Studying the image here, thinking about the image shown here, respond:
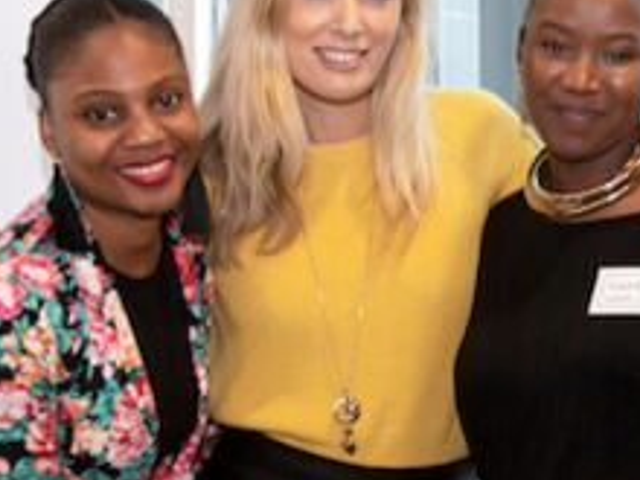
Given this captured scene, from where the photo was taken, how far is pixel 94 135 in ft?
6.20

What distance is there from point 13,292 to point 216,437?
1.55ft

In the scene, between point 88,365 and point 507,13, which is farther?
point 507,13

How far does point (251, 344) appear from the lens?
7.02 ft

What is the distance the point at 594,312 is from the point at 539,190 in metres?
0.22

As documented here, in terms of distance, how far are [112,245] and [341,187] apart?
38 centimetres

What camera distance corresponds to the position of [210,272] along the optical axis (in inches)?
85.3

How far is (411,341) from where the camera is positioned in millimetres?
2094

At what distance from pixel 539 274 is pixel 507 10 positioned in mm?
2119

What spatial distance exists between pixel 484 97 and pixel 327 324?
514 mm

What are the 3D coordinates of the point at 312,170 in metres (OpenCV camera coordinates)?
(-0.01, -0.10, 2.24)

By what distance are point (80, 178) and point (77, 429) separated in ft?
0.97

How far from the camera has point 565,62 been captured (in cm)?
193

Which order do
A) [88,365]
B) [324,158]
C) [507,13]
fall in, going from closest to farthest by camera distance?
[88,365] < [324,158] < [507,13]

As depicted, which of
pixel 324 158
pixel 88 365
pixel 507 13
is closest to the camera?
pixel 88 365

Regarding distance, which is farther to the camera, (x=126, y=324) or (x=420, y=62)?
(x=420, y=62)

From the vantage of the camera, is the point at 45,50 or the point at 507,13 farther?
the point at 507,13

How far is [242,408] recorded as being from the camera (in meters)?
2.13

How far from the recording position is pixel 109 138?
1884 mm

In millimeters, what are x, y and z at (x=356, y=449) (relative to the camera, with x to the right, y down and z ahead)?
(47, 269, 2066)

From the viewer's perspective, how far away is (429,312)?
211 cm

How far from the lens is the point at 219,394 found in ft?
7.09

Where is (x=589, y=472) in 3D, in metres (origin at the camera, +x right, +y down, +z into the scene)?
(0.31, 0.27, 1.86)
